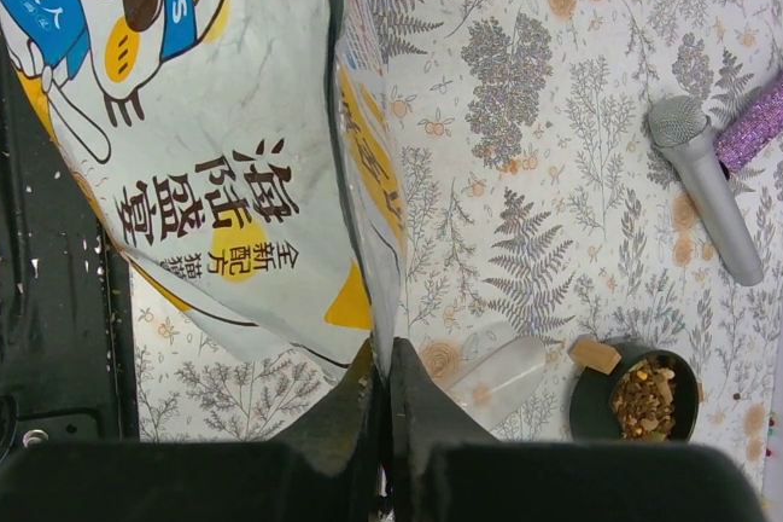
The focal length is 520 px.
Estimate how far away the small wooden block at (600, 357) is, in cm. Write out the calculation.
Actual span ~ 4.1 cm
Endpoints: (574, 348), (617, 363)
Span in the image = sqrt((617 - 574)**2 + (363 - 348)**2) = 46 px
Distance from the camera = focal length * actual span / span in the image = 520 * 4.1 / 46 = 46.3 cm
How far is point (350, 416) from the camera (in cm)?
8.8
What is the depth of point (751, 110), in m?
0.530
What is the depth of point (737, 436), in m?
0.625
